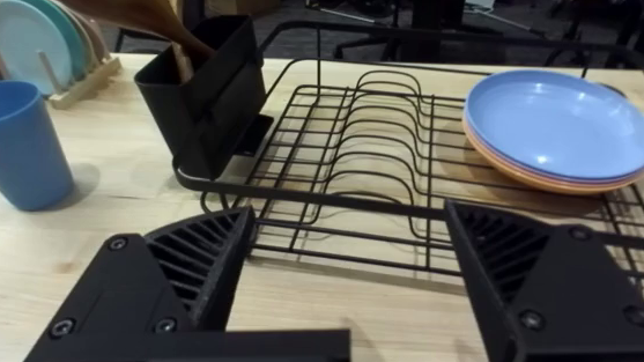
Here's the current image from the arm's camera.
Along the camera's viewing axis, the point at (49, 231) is 39.6 centimetres out.
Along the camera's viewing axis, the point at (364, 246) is 36.6 centimetres out.
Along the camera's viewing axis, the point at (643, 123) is 38.9 centimetres out.
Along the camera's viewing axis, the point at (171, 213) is 40.7 centimetres out.
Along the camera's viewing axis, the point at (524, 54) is 226.8 centimetres out.
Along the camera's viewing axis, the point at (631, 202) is 38.5 centimetres out.
